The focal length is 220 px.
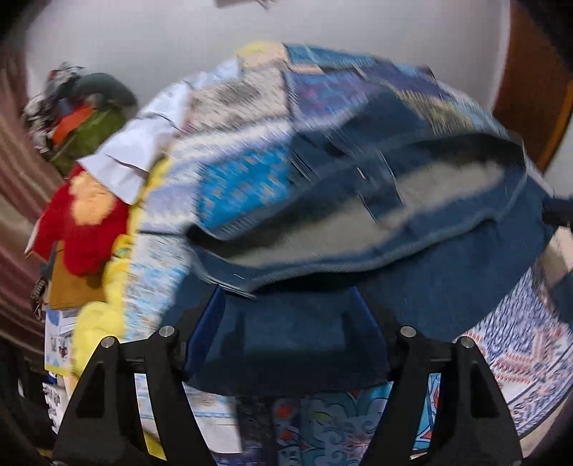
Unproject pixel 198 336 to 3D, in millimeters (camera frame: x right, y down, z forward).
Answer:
(-35, 41, 75)

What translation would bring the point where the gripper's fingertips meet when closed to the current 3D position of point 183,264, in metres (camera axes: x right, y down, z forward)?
(-0.116, 0.002, 0.096)

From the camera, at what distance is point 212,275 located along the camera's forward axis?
7.16 inches

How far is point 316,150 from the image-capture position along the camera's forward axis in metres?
0.249

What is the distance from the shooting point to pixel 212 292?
0.101 meters

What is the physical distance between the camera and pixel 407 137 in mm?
223

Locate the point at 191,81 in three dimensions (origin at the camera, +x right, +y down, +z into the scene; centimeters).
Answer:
(-28.9, -45.0, 50.5)

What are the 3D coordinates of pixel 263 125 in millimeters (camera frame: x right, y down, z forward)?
(-42, -190, 363)

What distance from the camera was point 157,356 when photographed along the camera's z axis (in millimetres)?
58

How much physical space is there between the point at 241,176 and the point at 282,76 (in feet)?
1.117

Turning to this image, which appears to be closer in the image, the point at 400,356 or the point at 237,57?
the point at 400,356

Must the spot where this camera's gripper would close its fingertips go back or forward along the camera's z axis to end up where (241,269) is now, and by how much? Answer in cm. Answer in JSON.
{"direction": "forward", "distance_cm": 6.8}

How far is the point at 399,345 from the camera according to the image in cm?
6.6

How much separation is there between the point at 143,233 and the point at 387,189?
0.299 meters

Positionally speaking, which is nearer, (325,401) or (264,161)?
(325,401)

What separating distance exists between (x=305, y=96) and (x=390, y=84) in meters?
0.191

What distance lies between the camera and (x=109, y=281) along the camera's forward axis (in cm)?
21.1

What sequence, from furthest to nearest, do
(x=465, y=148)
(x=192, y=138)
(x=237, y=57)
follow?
(x=237, y=57)
(x=192, y=138)
(x=465, y=148)

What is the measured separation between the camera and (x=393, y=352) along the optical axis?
64mm

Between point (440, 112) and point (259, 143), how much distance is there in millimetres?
316

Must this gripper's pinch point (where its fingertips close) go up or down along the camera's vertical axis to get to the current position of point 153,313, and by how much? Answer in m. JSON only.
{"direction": "down", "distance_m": 0.046}

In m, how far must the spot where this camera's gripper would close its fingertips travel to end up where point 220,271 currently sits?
0.084

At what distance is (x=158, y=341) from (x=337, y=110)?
0.361 m

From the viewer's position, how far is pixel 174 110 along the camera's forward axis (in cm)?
45.5

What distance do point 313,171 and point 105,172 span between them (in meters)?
0.416

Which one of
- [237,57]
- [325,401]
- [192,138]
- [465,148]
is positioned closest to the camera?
[325,401]

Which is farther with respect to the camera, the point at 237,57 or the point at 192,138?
the point at 237,57
